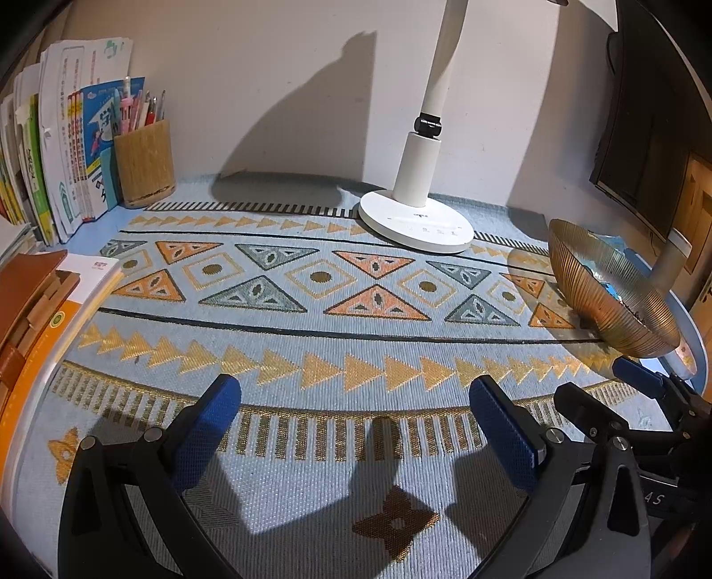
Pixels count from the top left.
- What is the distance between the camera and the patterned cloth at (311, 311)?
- Around 20.4 cm
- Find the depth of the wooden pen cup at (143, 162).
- Around 26.8 cm
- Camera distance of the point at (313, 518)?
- Around 9.9 cm
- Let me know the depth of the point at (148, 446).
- Around 5.5 cm
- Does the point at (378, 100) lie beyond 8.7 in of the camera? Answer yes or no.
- Yes
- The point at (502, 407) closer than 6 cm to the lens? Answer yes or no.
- No
